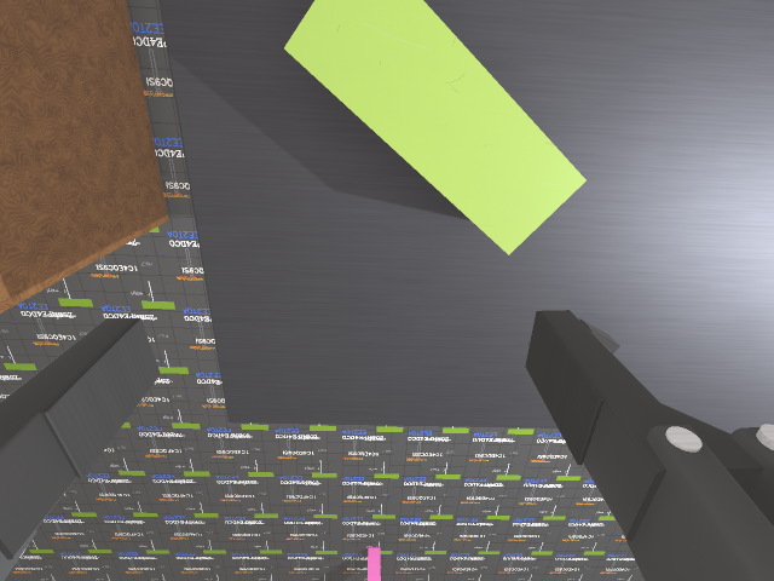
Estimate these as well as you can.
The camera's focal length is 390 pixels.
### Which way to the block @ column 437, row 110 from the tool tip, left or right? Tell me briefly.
Right, I think.

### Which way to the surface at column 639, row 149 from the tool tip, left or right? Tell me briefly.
Right, I think.

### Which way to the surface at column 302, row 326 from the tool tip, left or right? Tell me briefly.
Left, I think.

